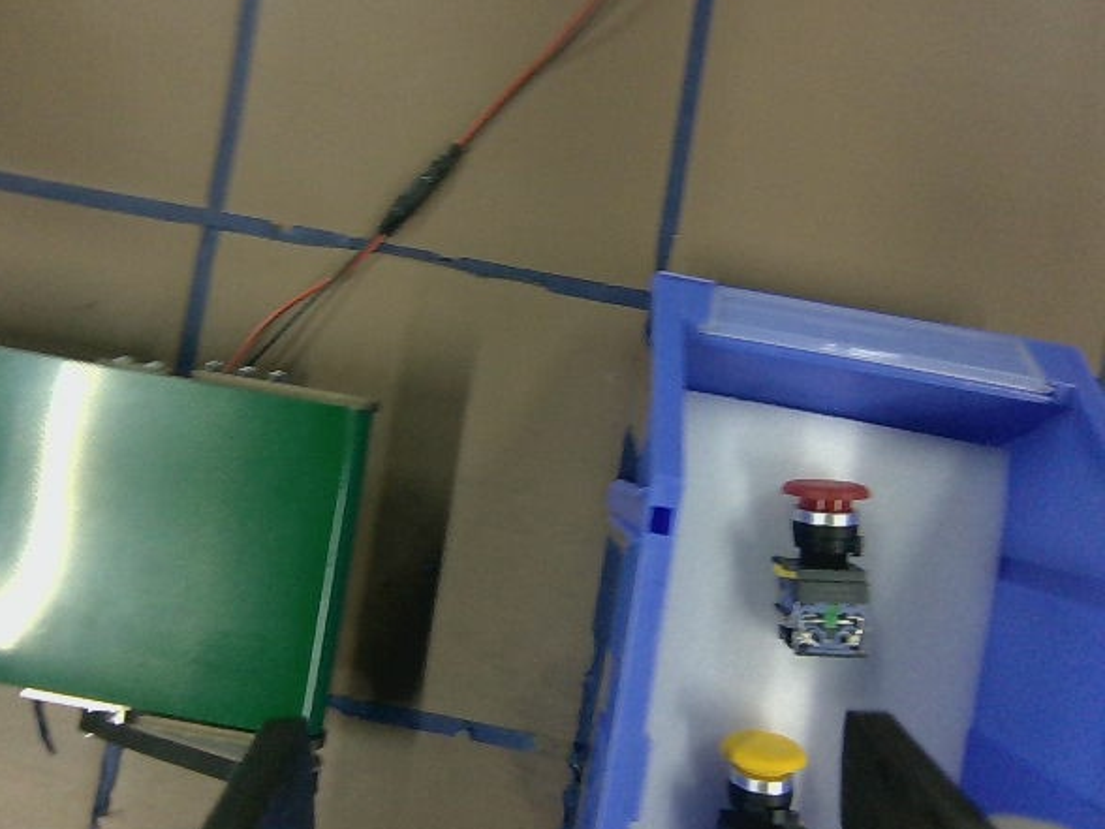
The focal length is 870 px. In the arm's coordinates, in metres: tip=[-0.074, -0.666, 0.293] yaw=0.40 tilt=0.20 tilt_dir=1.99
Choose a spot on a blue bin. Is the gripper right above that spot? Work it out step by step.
Blue bin: at (1027, 397)
Spot straight below the gripper: (535, 582)
Offset right in the image ≈ 0.220 m
Offset up in the image ≈ 0.085 m
Image right, in the arm's axes = (cos(yaw), sin(yaw)) = (cos(0.40), sin(0.40)) = (0.921, 0.389)
Image up, in the arm's axes = (-sin(yaw), cos(yaw)) = (-0.389, 0.921)
Move = offset right × image right + offset up × image up = 0.220 × (0.921, 0.389) + 0.085 × (-0.389, 0.921) = (0.170, 0.164) m
New position = tip + move = (-0.074, -0.666) + (0.170, 0.164) = (0.096, -0.502) m
Distance to move = √(0.170² + 0.164²) = 0.236 m
Lined up (within 0.02 m)? 0.236 ≥ 0.02, so no
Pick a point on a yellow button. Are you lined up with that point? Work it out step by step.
Yellow button: at (760, 754)
Spot straight below the gripper: (535, 582)
Offset right in the image ≈ 0.099 m
Offset up in the image ≈ -0.073 m
Image right, in the arm's axes = (cos(yaw), sin(yaw)) = (cos(0.40), sin(0.40)) = (0.921, 0.389)
Image up, in the arm's axes = (-sin(yaw), cos(yaw)) = (-0.389, 0.921)
Move = offset right × image right + offset up × image up = 0.099 × (0.921, 0.389) + (-0.073) × (-0.389, 0.921) = (0.120, -0.029) m
New position = tip + move = (-0.074, -0.666) + (0.120, -0.029) = (0.046, -0.695) m
Distance to move = √(0.120² + (-0.029)²) = 0.123 m
Lined up (within 0.02 m)? 0.123 ≥ 0.02, so no
